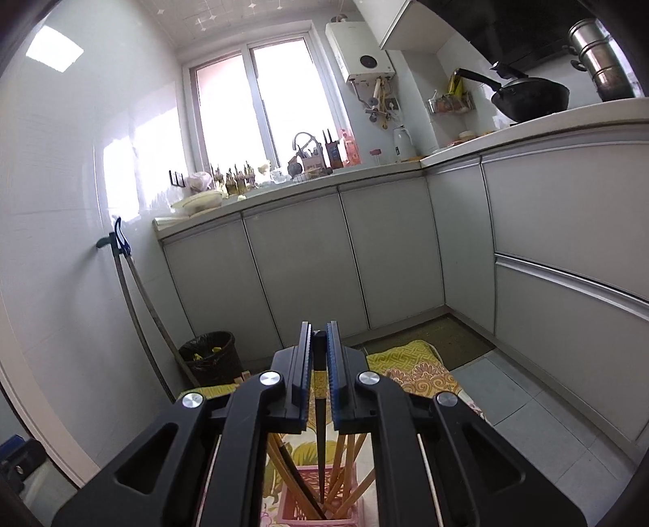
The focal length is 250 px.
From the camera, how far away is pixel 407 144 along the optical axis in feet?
4.421

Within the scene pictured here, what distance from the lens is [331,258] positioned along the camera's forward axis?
1021 millimetres

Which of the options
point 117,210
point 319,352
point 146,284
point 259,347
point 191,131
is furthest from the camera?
point 191,131

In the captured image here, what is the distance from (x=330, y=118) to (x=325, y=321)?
135.3cm

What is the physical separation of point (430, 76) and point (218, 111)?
1482 millimetres

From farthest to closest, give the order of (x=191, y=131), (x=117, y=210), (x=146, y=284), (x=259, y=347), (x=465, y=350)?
(x=191, y=131) > (x=259, y=347) > (x=465, y=350) > (x=146, y=284) > (x=117, y=210)

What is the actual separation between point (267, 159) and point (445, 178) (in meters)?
1.161

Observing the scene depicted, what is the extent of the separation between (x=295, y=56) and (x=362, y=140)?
0.940 m

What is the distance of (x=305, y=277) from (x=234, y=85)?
158.7 centimetres

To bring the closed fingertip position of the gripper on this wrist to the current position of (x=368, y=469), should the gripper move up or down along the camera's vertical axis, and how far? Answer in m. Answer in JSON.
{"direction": "down", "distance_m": 0.248}

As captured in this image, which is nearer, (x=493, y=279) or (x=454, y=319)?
(x=493, y=279)

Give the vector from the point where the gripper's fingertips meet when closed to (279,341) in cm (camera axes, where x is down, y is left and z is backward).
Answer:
(29.0, 18.0, -94.9)

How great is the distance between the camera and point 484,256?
2.413 feet

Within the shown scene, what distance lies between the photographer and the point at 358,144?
145.0 cm

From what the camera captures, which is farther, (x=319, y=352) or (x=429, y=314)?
(x=429, y=314)

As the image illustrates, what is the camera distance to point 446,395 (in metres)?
0.067

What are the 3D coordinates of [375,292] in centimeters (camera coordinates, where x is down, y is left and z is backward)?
(10.6, -24.5, -107.3)

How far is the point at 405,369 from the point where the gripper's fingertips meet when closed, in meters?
0.402

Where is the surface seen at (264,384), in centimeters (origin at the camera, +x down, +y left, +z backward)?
(3.9, 1.8, -7.5)

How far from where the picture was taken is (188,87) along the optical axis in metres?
1.363

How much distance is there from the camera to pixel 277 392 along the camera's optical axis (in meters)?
0.075

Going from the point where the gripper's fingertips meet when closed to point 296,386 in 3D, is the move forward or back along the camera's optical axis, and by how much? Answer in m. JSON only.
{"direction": "back", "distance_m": 0.050}

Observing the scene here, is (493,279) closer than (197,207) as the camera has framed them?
Yes

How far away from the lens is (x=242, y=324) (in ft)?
3.426

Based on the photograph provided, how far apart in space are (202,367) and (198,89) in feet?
6.359

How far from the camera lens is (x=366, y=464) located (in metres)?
0.272

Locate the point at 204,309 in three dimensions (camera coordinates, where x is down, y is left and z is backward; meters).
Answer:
(0.185, 0.512, -1.016)
